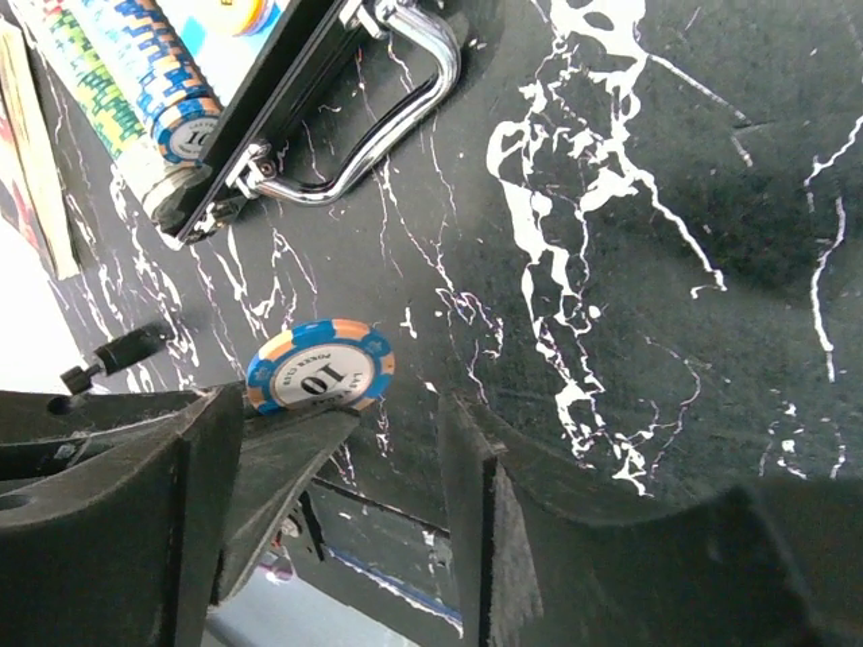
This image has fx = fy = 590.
<question>Could you tell me the width of the chip at x=320, y=367? No need to be exact.</question>
<answer>4 centimeters</answer>
<question>Estimate how far from the lens the chip at x=320, y=367 is. No need to be exact.</question>
<answer>15 centimeters</answer>
